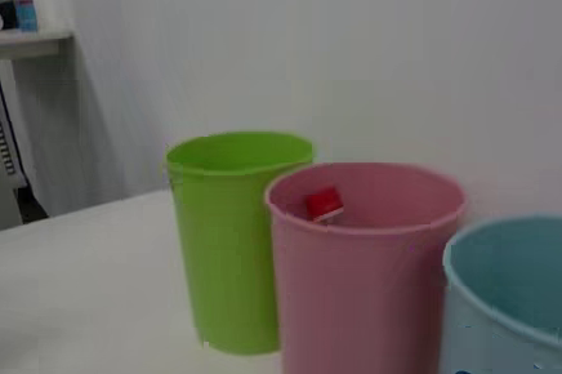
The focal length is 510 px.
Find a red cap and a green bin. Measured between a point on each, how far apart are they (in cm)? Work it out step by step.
Red cap: at (325, 205), depth ≈ 48.1 cm
Green bin: at (232, 240), depth ≈ 52.1 cm
Difference across the image ≈ 9.5 cm
Depth difference = 52.1 − 48.1 = 4.0 cm
Total distance = √(difference across the image² + depth difference²) = √(9.5² + 4.0²) = 10.3 cm
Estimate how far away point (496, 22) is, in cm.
43.5
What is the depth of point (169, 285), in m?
0.738
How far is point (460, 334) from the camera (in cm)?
28.4
